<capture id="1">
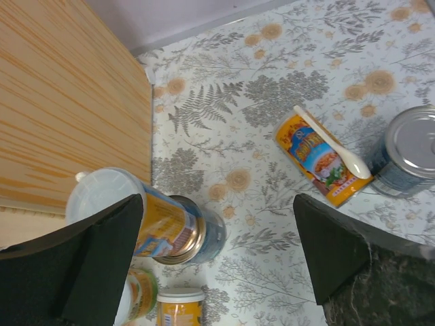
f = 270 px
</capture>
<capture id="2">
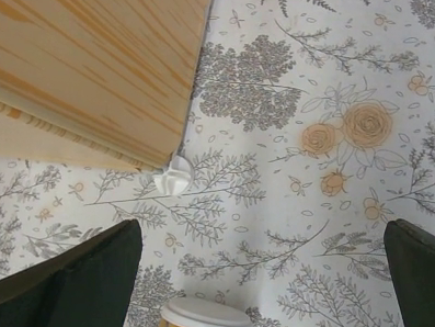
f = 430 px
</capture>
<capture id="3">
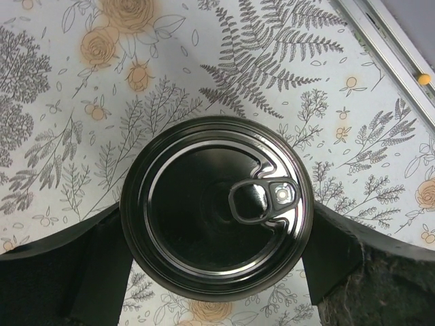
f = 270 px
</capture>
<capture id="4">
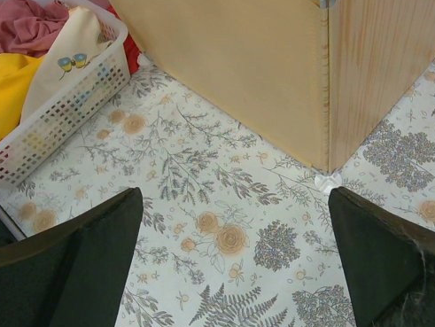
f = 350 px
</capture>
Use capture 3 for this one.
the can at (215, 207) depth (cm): 12
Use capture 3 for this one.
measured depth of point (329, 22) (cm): 21
